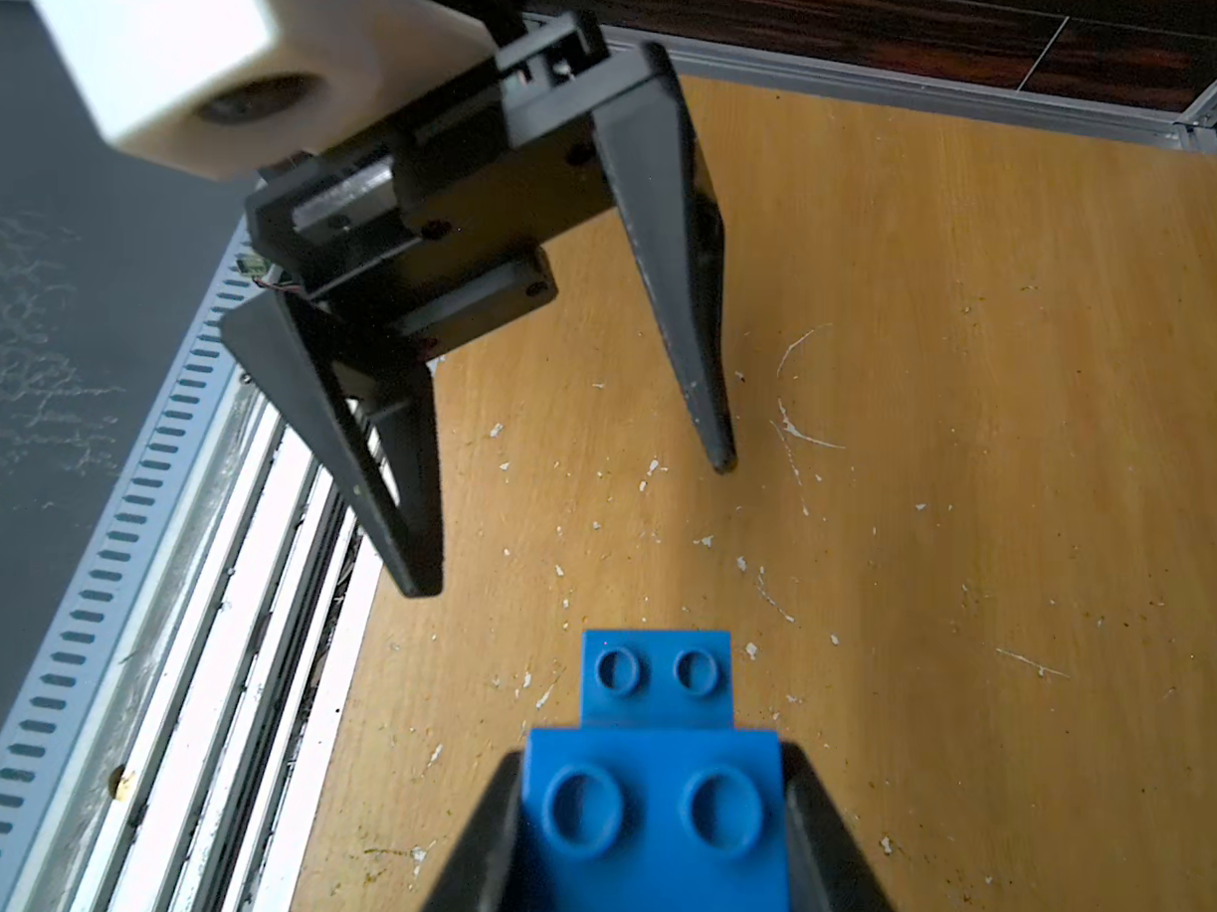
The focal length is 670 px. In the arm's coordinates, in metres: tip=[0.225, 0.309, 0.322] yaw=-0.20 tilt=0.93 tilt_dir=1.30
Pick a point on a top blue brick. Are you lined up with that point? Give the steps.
Top blue brick: pixel (655, 844)
Where the gripper would land if lowered vertically: (634, 786)
Gap right in the image ≈ 0.000 m
Gap up in the image ≈ -0.004 m
Image right, in the arm's axes = (cos(yaw), sin(yaw)) = (cos(-0.20), sin(-0.20)) = (0.980, -0.199)
Image up, in the arm's axes = (-sin(yaw), cos(yaw)) = (0.199, 0.980)
Move = gap right * image right + gap up * image up = 0.000 * (0.980, -0.199) + (-0.004) * (0.199, 0.980) = (-0.001, -0.004) m
New position = tip + move = (0.225, 0.309) + (-0.001, -0.004) = (0.224, 0.305) m
Length of the move = sqrt((-0.001)^2 + (-0.004)^2) = 0.004 m
Lined up (within 0.02 m)? 0.004 < 0.02, so yes
